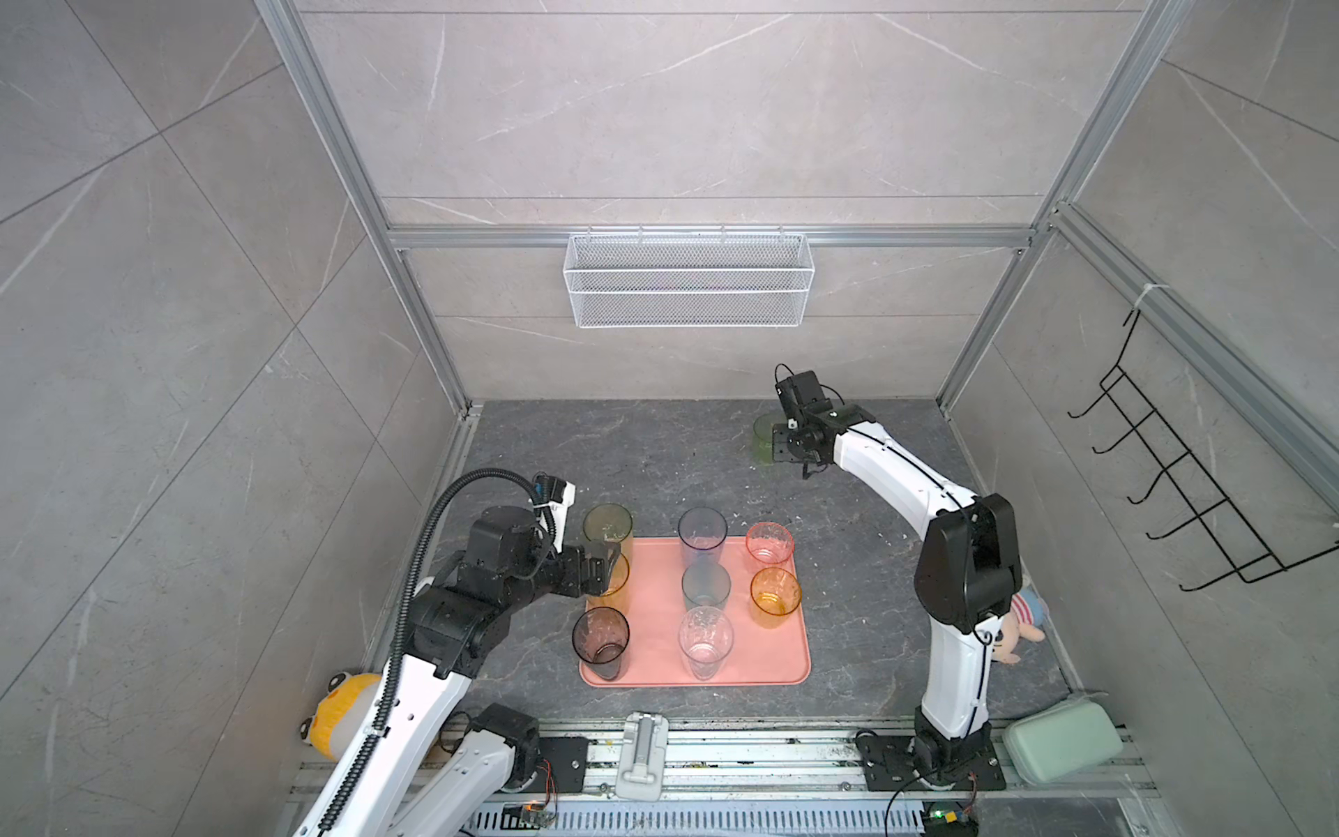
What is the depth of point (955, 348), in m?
1.165
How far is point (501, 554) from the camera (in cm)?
51.2
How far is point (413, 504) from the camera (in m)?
1.089
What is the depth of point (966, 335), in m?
1.134
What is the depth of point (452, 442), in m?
1.224
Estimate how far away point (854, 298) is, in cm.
105.9
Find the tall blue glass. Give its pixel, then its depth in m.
(703, 529), 0.880 m
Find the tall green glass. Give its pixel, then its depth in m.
(614, 522), 0.884 m
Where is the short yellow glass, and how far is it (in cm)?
(775, 593), 90.8 cm
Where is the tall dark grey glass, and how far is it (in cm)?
(599, 642), 84.4 cm
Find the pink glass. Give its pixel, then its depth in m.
(770, 545), 0.957 m
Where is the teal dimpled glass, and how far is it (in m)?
(706, 584), 0.897 m
